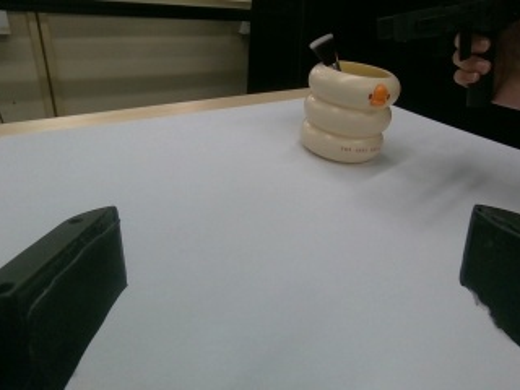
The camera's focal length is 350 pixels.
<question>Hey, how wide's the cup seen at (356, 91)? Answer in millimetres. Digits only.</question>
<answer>97</answer>
